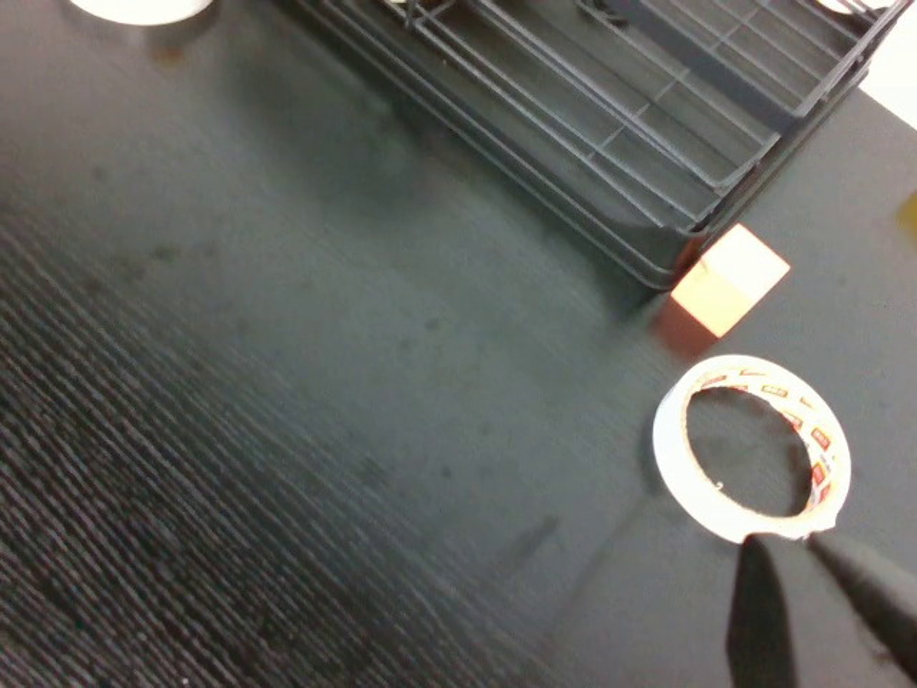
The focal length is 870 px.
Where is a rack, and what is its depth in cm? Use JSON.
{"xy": [645, 115], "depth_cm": 54.2}
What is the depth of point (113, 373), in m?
0.382
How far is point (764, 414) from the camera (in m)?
0.463
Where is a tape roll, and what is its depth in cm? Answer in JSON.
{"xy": [762, 379], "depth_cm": 45.9}
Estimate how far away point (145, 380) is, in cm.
38.4
